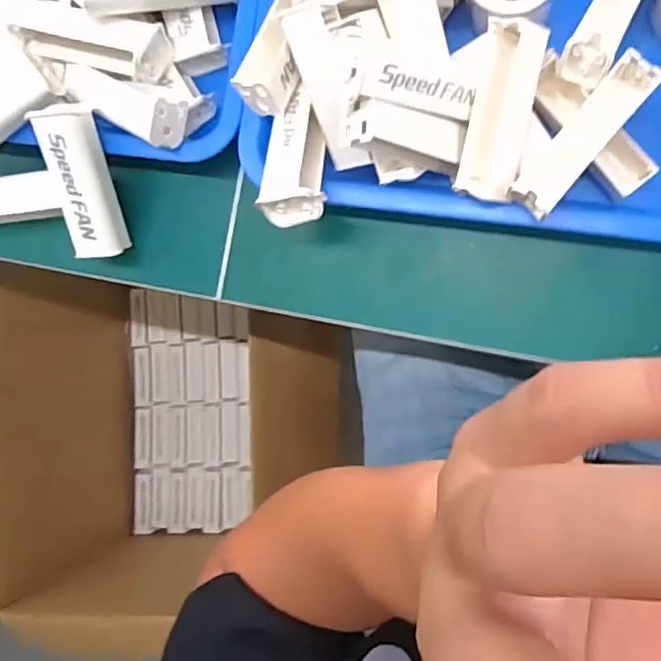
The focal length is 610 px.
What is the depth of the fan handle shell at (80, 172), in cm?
41.6
